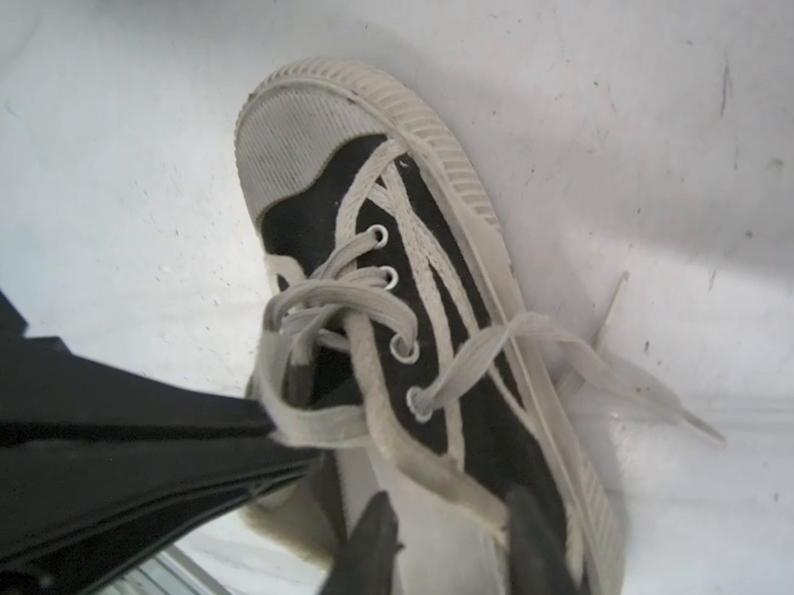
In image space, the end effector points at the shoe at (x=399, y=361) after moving up.
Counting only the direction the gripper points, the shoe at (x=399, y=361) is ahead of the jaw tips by 3 centimeters.
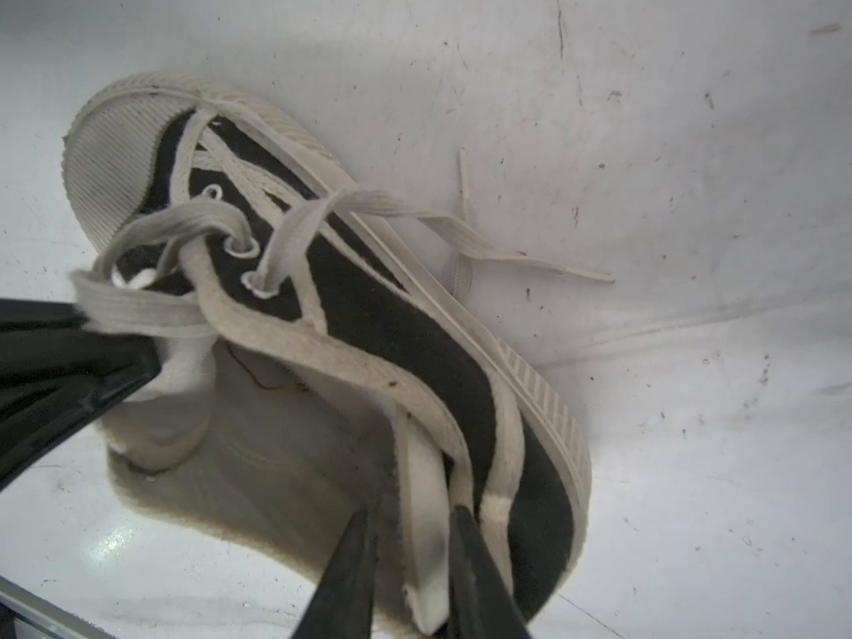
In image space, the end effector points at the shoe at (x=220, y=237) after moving up.
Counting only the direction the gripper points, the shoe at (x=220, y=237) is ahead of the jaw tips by 4 centimeters.
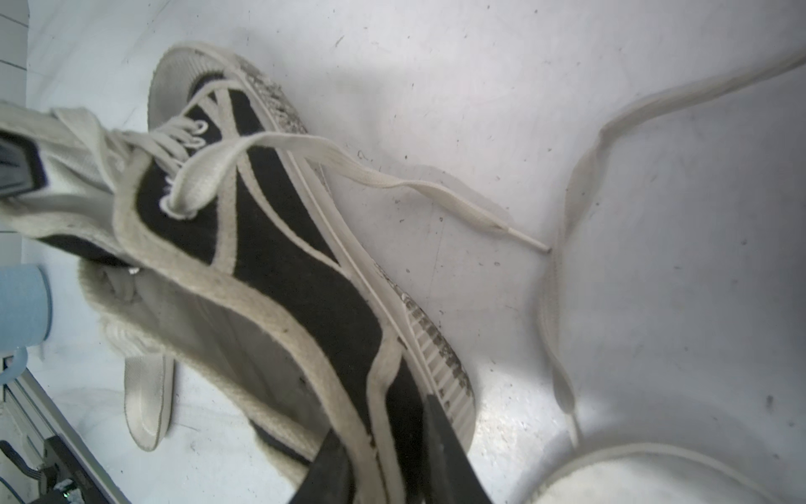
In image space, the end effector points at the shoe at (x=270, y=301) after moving up.
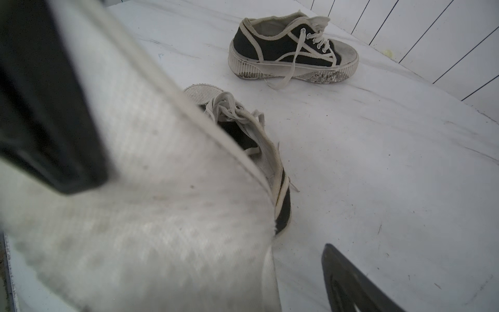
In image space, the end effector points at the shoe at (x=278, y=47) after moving up.
